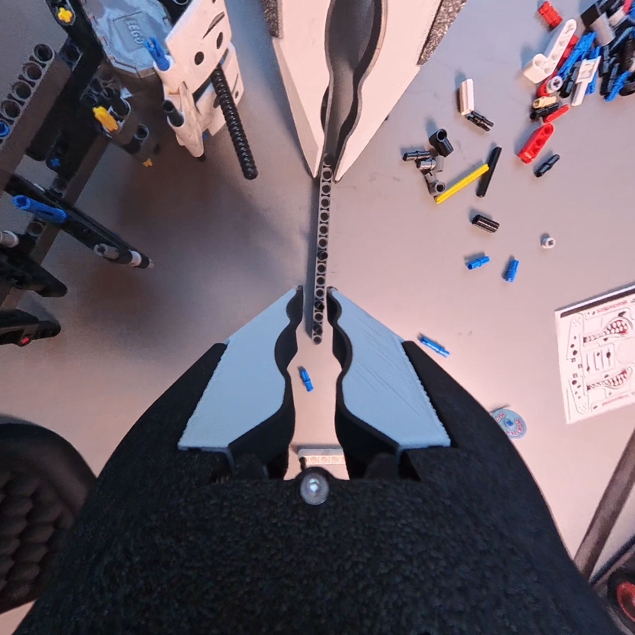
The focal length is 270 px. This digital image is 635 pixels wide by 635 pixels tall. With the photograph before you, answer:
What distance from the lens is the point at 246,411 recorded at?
0.233 ft

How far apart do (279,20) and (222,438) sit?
0.151 m

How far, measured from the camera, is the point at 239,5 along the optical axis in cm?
14.5

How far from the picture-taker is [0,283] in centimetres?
12.0

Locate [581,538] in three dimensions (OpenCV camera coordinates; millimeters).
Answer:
(266, 223, 268)

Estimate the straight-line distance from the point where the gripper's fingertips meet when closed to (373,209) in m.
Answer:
0.072

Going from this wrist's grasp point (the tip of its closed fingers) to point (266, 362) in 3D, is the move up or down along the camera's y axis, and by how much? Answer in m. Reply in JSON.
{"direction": "down", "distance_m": 0.029}

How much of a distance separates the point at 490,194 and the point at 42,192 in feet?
0.809

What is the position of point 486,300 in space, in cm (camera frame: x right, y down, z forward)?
(12.7, -1.3, 20.0)

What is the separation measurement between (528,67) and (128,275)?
280mm

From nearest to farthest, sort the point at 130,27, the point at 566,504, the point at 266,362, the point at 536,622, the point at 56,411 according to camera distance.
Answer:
1. the point at 536,622
2. the point at 266,362
3. the point at 130,27
4. the point at 56,411
5. the point at 566,504

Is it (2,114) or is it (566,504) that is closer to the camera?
(2,114)

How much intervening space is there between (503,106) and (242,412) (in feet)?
0.776

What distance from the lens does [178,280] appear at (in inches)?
6.72

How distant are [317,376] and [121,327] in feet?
0.441

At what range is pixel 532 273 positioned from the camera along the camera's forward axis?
7.88 inches

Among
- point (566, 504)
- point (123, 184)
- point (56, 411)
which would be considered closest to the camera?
point (123, 184)

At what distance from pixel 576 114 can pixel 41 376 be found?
392 millimetres

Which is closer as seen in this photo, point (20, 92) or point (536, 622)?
point (536, 622)

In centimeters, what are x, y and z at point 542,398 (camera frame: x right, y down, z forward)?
(19.1, 6.9, 22.6)

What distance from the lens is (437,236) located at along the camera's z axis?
18.5 centimetres

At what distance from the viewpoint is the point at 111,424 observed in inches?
7.24

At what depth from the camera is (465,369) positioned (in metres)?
0.211

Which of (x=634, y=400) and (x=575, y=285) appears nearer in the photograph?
(x=575, y=285)

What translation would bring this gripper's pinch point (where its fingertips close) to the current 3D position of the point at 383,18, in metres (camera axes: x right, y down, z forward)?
(0.026, -0.103, -0.048)

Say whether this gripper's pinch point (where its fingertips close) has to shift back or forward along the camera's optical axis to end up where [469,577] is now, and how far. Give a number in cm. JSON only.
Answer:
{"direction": "back", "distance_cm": 11.1}

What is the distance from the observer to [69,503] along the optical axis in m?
0.174
